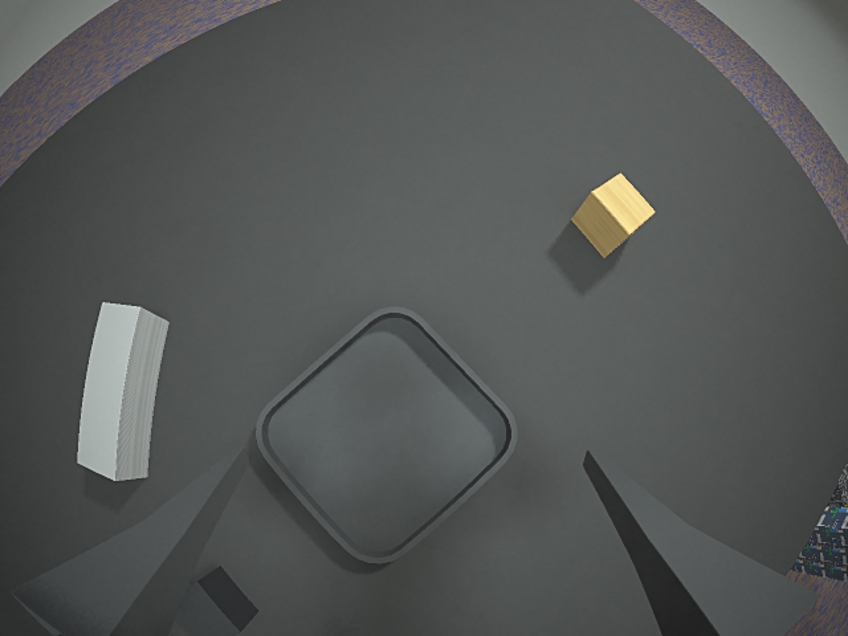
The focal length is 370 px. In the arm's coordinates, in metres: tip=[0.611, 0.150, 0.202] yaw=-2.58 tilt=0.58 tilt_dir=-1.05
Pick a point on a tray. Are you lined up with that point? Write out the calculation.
Tray: pixel (386, 435)
Spot straight below the gripper: (411, 443)
Offset right in the image ≈ -0.016 m
Offset up in the image ≈ 0.005 m
Image right, in the arm's axes = (cos(yaw), sin(yaw)) = (cos(-2.58), sin(-2.58)) = (-0.846, -0.533)
Image up, in the arm's axes = (-sin(yaw), cos(yaw)) = (0.533, -0.846)
Move = offset right * image right + offset up * image up = -0.016 * (-0.846, -0.533) + 0.005 * (0.533, -0.846) = (0.016, 0.004) m
Target = tip + move = (0.611, 0.150) + (0.016, 0.004) = (0.627, 0.154) m
Length of the move = sqrt(0.016^2 + 0.004^2) = 0.016 m
Lined up (within 0.02 m)? 0.016 < 0.02, so yes
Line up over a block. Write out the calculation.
Block: pixel (217, 606)
Spot straight below the gripper: (411, 443)
Offset right in the image ≈ -0.120 m
Offset up in the image ≈ -0.115 m
Image right, in the arm's axes = (cos(yaw), sin(yaw)) = (cos(-2.58), sin(-2.58)) = (-0.846, -0.533)
Image up, in the arm's axes = (-sin(yaw), cos(yaw)) = (0.533, -0.846)
Move = offset right * image right + offset up * image up = -0.120 * (-0.846, -0.533) + (-0.115) * (0.533, -0.846) = (0.040, 0.161) m
Target = tip + move = (0.611, 0.150) + (0.040, 0.161) = (0.651, 0.311) m
Length of the move = sqrt(0.040^2 + 0.161^2) = 0.166 m
Lined up before the move (within 0.02 m)? 0.166 >= 0.02, so no
